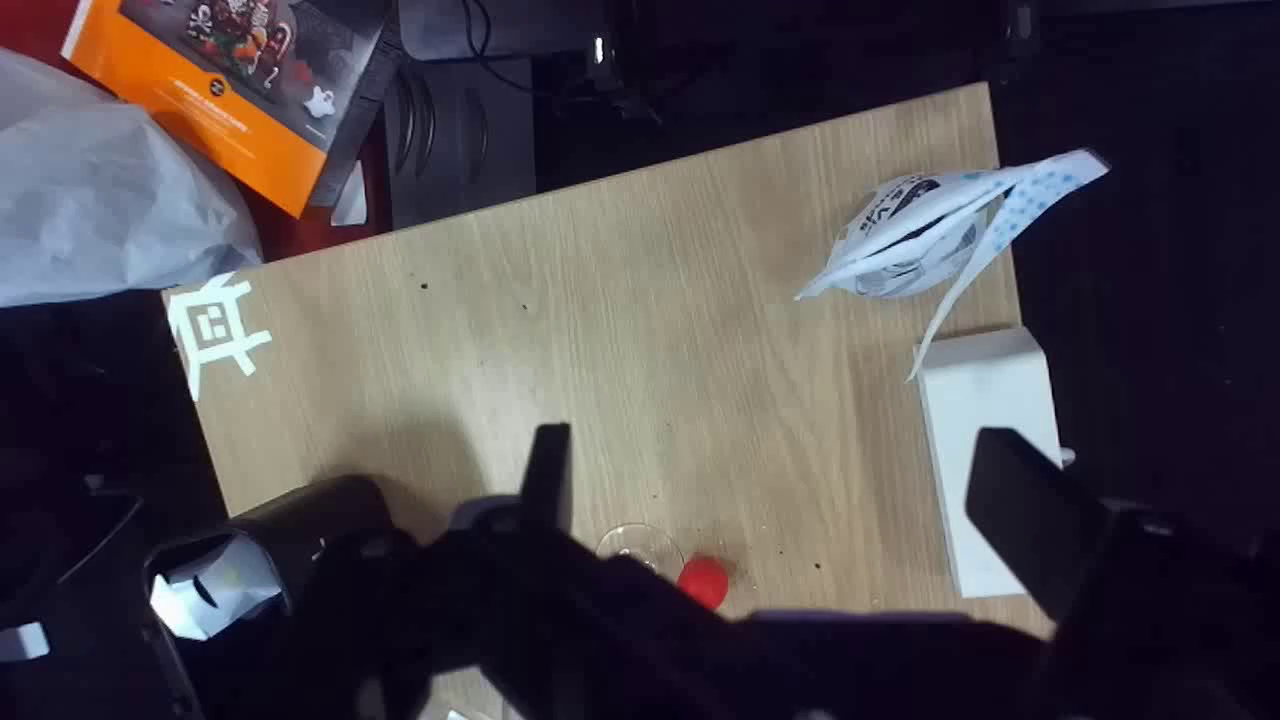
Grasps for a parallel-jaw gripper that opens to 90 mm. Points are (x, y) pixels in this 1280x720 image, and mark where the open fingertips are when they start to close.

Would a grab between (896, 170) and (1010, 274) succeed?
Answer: Yes

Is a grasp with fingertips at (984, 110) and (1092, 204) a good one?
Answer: No

